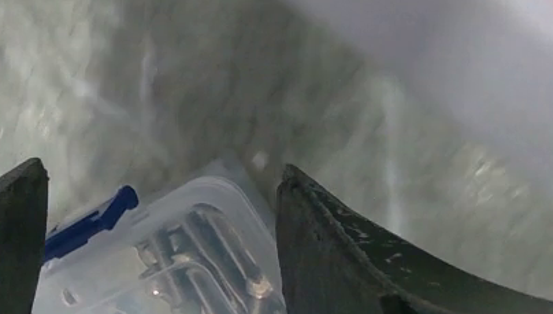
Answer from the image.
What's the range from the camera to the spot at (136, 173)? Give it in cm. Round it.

The spot at (136, 173) sits about 18 centimeters away.

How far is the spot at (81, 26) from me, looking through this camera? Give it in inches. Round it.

7 inches from the camera.

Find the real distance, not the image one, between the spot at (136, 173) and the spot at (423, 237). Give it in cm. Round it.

Best guess: 9 centimeters.

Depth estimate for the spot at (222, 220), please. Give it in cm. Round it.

Looks like 18 centimeters.

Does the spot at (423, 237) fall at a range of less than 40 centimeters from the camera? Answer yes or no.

yes

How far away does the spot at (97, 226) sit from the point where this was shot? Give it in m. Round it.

Its depth is about 0.19 meters.

